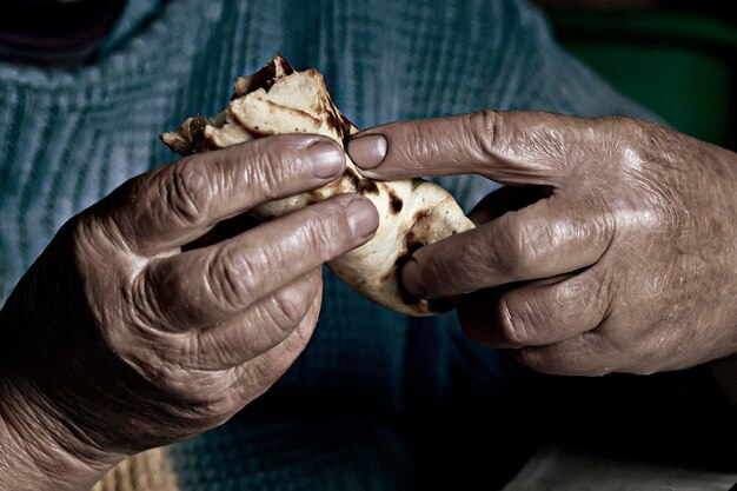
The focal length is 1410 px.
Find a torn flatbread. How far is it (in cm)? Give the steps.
Pixel: (390, 198)
Edge pixels: (234, 92), (446, 302)
Size in the image = sqrt((446 - 234)^2 + (302 - 92)^2) = 298 px
Real size: about 9.3 cm
Depth = focal length * real size / size in the image = 1410 * 9.3 / 298 = 44.0 cm
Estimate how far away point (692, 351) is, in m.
0.50
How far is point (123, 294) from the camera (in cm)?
41.4
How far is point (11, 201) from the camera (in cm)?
56.3
